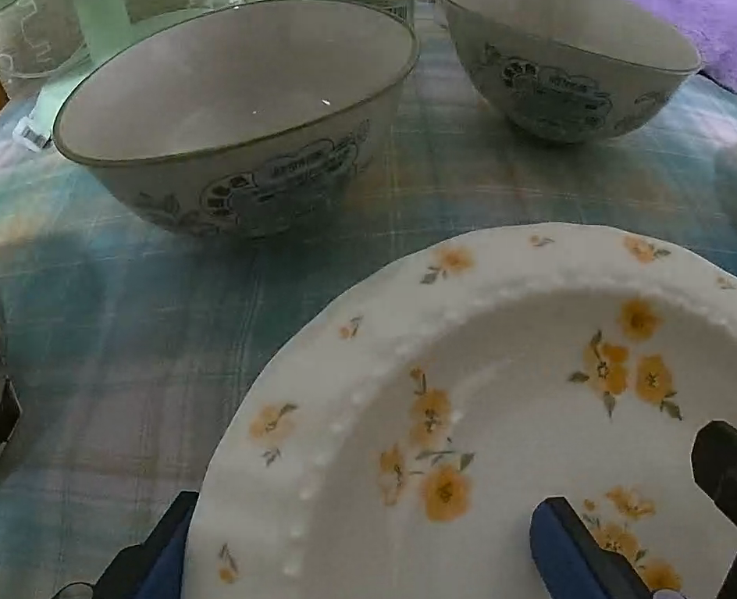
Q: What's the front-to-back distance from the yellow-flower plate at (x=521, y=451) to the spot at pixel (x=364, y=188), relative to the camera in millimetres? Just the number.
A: 78
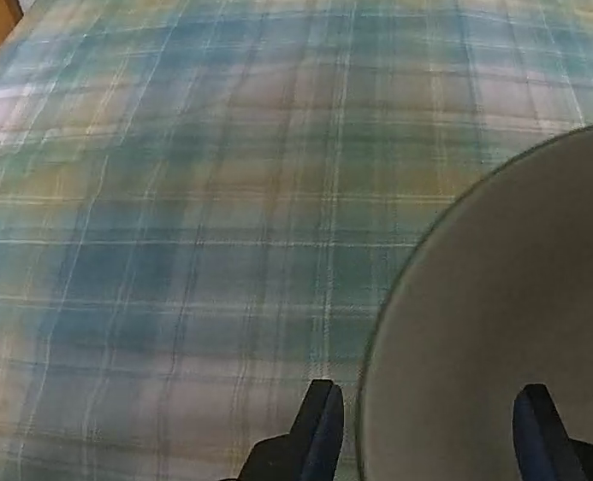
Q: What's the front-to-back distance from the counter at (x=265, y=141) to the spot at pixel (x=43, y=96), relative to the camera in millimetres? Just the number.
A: 50
